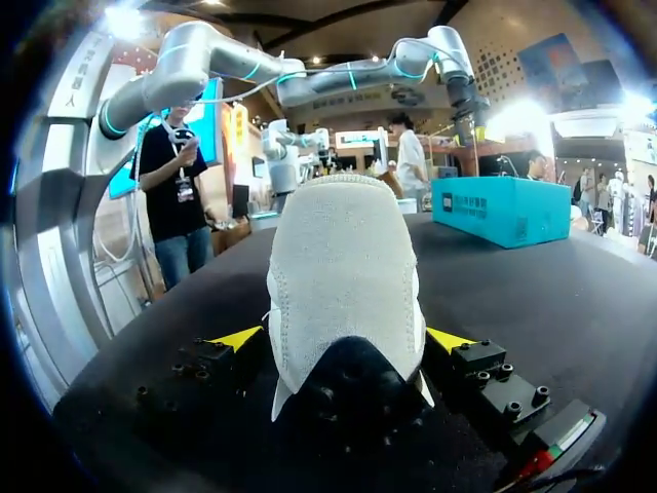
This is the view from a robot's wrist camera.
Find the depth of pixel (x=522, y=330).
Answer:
roughly 5.3 in
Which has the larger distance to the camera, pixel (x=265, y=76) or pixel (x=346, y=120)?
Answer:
pixel (x=346, y=120)
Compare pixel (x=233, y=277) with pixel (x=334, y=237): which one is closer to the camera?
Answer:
pixel (x=334, y=237)
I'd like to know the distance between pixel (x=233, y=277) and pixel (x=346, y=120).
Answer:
roughly 267.6 in
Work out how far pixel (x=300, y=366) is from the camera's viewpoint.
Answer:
roughly 2.6 in
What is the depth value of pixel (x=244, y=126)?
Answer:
roughly 161.7 in
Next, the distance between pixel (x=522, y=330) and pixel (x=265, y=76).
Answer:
roughly 29.7 in
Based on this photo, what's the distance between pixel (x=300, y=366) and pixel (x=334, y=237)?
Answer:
roughly 1.8 in
